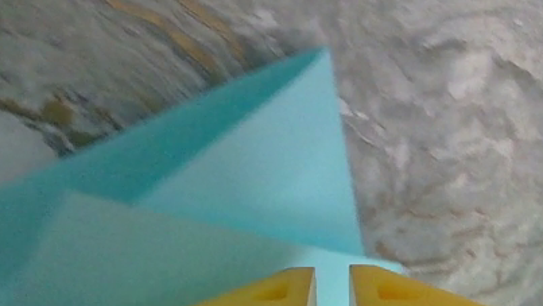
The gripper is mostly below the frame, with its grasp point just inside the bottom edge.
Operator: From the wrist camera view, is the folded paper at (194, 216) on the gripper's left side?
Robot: Yes.
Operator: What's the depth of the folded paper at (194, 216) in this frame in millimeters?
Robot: Close to 108 mm.
